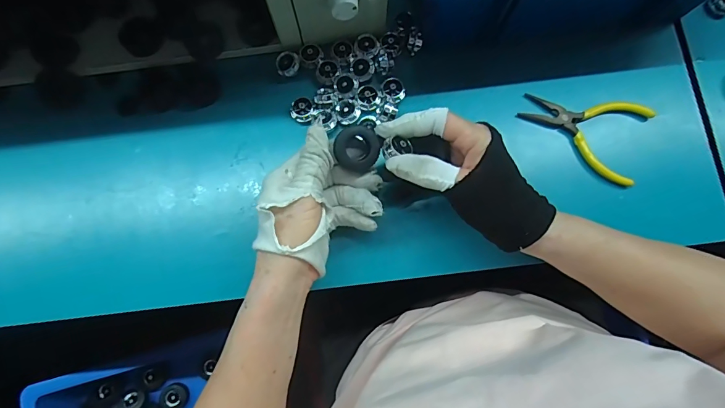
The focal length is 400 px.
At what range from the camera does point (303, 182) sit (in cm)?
30.2

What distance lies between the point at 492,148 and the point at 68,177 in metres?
0.396

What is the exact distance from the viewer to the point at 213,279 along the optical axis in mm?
356

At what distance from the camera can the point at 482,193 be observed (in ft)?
0.959

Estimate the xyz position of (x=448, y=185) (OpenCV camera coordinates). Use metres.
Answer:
(0.064, -0.014, 0.295)

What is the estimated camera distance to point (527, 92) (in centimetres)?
39.9

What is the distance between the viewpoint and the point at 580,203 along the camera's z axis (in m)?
0.388

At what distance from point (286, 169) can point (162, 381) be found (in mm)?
468

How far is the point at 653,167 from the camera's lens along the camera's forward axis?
38.0 cm

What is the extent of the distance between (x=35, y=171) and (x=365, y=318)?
0.381 metres

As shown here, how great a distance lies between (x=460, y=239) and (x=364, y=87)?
173 millimetres

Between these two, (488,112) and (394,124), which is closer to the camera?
(394,124)

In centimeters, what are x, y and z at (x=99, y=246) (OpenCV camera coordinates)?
(-24.9, 4.0, 37.5)

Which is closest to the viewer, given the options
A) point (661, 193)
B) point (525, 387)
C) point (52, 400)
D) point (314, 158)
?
point (525, 387)

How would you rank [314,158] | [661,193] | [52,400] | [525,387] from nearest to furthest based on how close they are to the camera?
[525,387]
[314,158]
[661,193]
[52,400]

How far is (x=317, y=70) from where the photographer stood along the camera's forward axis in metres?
0.394

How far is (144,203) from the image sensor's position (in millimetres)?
382

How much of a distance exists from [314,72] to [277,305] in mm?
229

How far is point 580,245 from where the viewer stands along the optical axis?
29.3 cm

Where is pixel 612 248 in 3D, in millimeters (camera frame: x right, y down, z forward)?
(188, 33, 297)

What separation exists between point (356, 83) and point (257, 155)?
12.0 centimetres

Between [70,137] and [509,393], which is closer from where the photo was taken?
[509,393]
